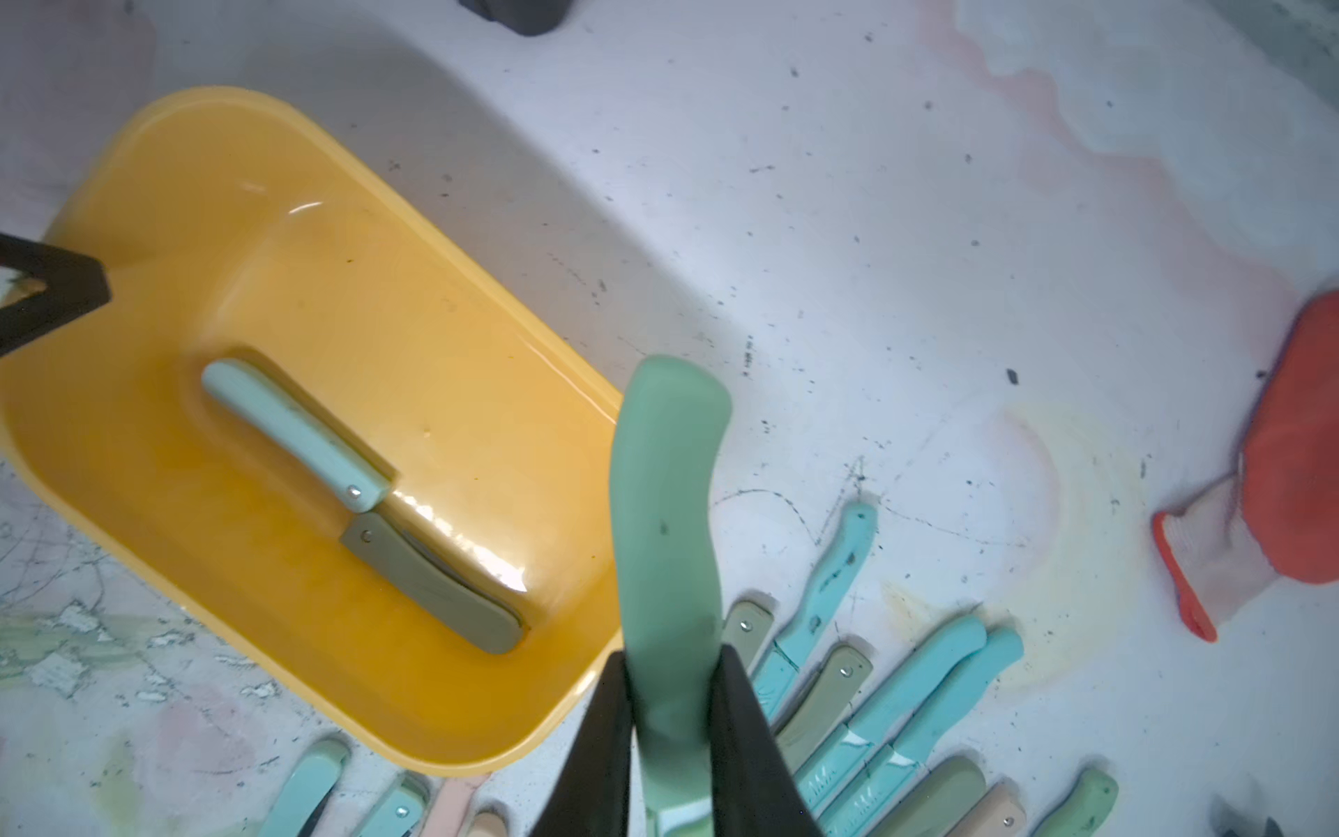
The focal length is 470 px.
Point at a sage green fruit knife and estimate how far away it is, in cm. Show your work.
Location: (667, 508)
Edges: (619, 594), (721, 598)
Apparent span = sqrt((721 - 619)^2 + (598 - 594)^2) = 102 px
Real span: about 1.8 cm
Distance = focal length * real span / apparent span = 470 * 1.8 / 102 = 8.3 cm
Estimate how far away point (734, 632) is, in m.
0.25
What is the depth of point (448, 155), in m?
0.23
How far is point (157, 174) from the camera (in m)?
0.17
